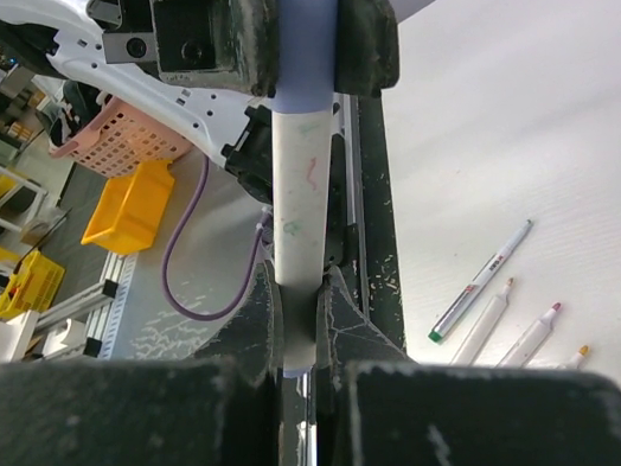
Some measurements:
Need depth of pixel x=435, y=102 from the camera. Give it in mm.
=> ~530 mm
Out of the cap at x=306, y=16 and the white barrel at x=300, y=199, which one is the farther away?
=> The white barrel
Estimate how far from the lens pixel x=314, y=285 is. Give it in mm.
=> ~120 mm
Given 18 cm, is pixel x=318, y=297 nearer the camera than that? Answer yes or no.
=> Yes
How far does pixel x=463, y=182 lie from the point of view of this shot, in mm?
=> ~453 mm
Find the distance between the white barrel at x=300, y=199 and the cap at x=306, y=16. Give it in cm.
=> ~4.1 cm
